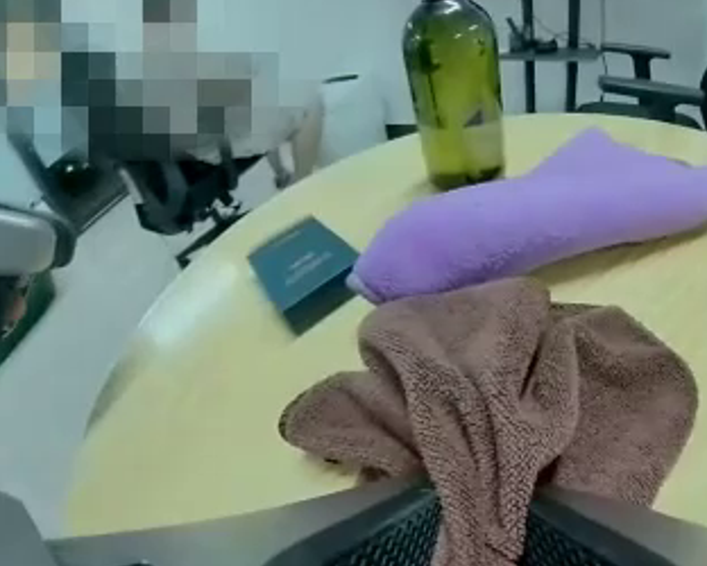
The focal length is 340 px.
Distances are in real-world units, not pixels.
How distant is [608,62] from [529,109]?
57.2 cm

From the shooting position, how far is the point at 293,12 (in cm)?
273.6

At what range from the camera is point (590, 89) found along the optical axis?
5.199 ft

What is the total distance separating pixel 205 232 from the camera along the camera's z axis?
222.1 centimetres

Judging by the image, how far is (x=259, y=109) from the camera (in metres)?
2.066

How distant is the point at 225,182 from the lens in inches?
73.79

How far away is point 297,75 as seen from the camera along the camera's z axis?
3.148 metres

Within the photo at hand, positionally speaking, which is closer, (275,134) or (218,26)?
(275,134)

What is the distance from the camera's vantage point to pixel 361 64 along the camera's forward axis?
105.66 inches

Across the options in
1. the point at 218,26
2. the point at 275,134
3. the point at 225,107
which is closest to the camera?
the point at 225,107

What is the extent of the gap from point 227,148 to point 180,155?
0.896 feet

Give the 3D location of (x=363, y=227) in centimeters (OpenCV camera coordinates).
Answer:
(0.8, -4.7, 29.7)

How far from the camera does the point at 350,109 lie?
8.271 feet

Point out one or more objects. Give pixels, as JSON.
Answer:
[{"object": "towel", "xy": [506, 399]}]

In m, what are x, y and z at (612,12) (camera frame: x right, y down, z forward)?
(1.300, -1.612, 1.267)

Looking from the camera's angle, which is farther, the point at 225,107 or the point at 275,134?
the point at 275,134

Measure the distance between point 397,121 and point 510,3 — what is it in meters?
1.345

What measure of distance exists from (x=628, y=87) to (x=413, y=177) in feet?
2.400
